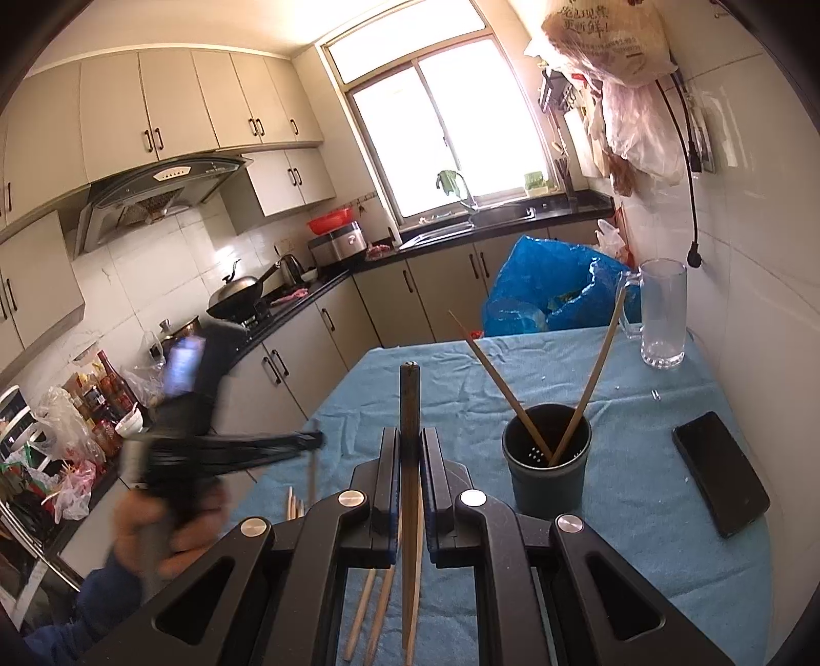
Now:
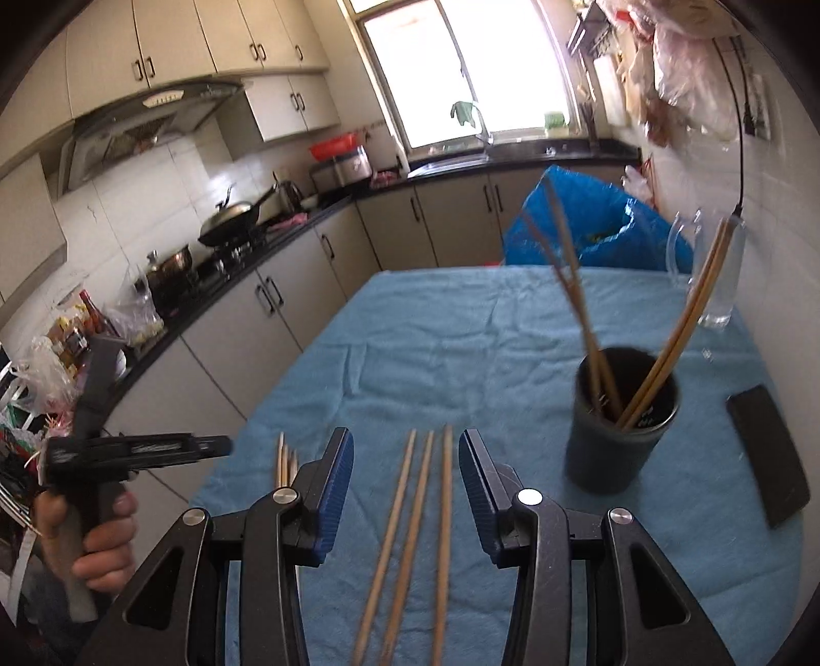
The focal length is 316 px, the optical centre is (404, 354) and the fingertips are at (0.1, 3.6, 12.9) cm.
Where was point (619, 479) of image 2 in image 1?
[557, 508]
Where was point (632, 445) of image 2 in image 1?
[559, 478]
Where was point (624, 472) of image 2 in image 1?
[560, 501]
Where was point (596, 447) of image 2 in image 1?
[531, 485]
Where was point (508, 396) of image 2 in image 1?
[472, 450]
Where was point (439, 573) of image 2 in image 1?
[414, 585]
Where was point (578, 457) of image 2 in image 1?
[521, 495]
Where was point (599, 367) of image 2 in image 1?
[527, 422]
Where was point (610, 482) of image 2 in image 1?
[550, 511]
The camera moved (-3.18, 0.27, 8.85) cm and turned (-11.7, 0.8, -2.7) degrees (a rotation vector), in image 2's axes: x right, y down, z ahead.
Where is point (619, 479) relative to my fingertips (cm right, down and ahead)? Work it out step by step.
In image 1: (557, 508)
Lens distortion: too large to triangulate
Estimated depth ≈ 18.1 cm
Right of the camera ≈ 16.1 cm
Down from the camera ≈ 9.4 cm
From the fingertips = (right, down, depth) − fingertips = (16.1, 9.4, 18.1) − (0.1, 3.6, 12.9) = (16.0, 5.8, 5.2) cm
Between the fingers? no
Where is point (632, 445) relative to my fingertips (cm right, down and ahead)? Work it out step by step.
In image 1: (559, 478)
Lens distortion: too large to triangulate
Estimated depth ≈ 15.0 cm
Right of the camera ≈ 14.0 cm
Down from the camera ≈ 5.6 cm
From the fingertips = (right, down, depth) − fingertips = (14.0, 5.6, 15.0) − (0.1, 3.6, 12.9) = (13.9, 2.0, 2.1) cm
Between the fingers? no
